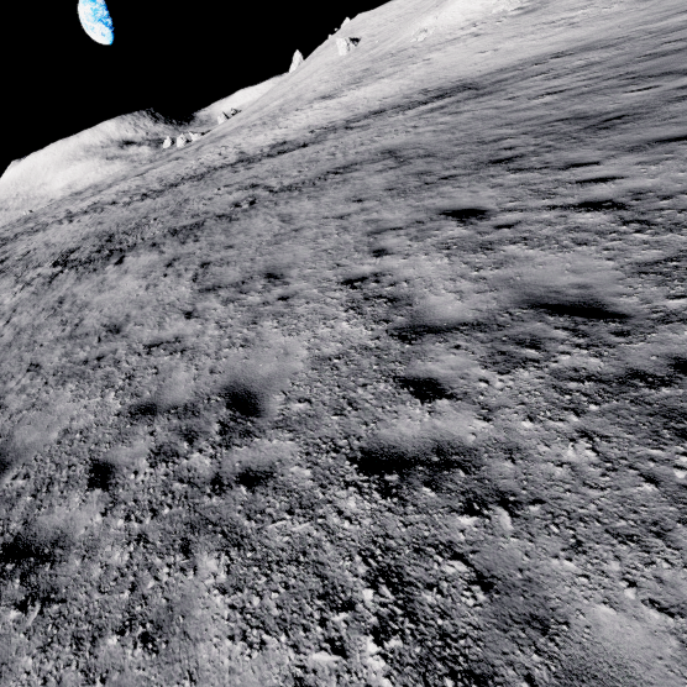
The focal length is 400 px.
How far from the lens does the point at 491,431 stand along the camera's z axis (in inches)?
140

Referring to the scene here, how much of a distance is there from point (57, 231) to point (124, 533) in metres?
39.5

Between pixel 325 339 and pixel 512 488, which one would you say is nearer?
pixel 512 488

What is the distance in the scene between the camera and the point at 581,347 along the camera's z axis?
13.4 ft

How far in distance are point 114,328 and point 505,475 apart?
29.9ft

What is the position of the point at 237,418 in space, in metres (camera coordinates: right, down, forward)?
(-1.33, 0.93, 4.91)

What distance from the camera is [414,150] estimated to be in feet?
46.0

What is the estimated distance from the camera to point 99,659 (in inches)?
117

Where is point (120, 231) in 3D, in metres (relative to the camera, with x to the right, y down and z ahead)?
(-12.47, -6.27, 21.33)

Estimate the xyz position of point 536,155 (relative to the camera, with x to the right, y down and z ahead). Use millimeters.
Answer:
(4542, -4468, 9467)

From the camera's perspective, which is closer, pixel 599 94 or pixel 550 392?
pixel 550 392

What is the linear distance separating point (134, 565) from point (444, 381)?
348 centimetres

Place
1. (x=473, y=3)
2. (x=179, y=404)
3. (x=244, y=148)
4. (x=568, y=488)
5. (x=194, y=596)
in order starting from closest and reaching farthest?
(x=568, y=488) < (x=194, y=596) < (x=179, y=404) < (x=244, y=148) < (x=473, y=3)

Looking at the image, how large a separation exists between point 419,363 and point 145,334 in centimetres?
623

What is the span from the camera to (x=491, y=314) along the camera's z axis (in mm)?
5050

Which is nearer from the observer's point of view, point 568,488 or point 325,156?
point 568,488

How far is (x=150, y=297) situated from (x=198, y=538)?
819cm

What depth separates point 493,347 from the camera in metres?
4.50

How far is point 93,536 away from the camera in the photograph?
4.02m

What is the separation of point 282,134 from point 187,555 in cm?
3810

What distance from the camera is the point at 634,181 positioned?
676 centimetres

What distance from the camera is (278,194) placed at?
15481mm

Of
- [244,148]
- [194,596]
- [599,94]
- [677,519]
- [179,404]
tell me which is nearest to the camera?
[677,519]
